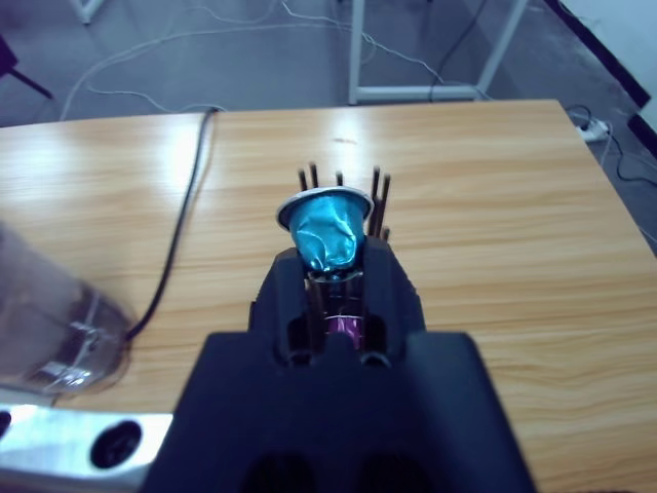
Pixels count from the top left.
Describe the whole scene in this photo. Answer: A dark gripper holds a shiny blue capsule above a light wood-grain table, with several thin dark prongs and a purple item visible behind or below it. A see-through container stands at the left near a black cable that runs across the tabletop. Beyond the table is a grey floor with loose cables and white metal legs.
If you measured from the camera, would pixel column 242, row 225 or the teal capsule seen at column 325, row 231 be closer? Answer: The teal capsule seen at column 325, row 231.
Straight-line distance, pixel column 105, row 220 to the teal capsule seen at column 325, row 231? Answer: 408 mm.
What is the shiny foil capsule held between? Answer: The dark gripper's fingers
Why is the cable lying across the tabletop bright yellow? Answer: The cable on the tabletop is black, not yellow.
